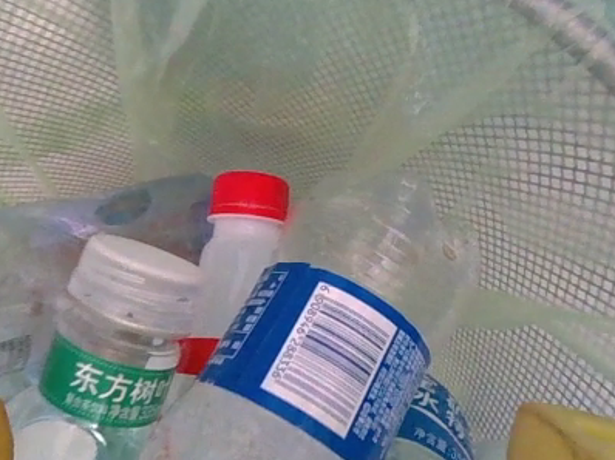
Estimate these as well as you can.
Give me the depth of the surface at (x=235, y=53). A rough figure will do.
About 19 centimetres.
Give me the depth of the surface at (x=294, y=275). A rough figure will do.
About 17 centimetres.
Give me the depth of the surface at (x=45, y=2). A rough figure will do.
About 16 centimetres.
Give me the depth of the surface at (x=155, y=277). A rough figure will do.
About 17 centimetres.
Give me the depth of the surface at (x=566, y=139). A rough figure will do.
About 16 centimetres.
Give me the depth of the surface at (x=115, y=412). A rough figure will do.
About 17 centimetres.
